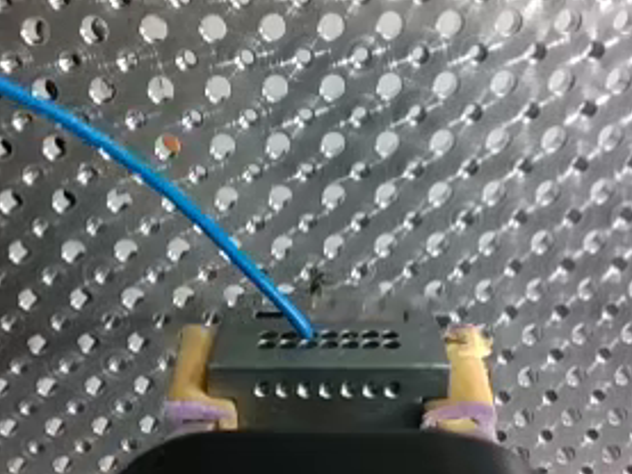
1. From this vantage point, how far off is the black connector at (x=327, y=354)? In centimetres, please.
Its depth is about 11.7 centimetres.
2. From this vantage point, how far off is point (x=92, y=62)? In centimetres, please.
Its depth is about 23.9 centimetres.
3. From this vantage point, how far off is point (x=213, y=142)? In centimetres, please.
Its depth is about 24.9 centimetres.
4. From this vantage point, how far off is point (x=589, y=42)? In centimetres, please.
Its depth is about 23.6 centimetres.
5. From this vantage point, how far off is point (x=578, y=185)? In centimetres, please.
Its depth is about 25.4 centimetres.
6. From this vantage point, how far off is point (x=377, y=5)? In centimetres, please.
Its depth is about 23.2 centimetres.
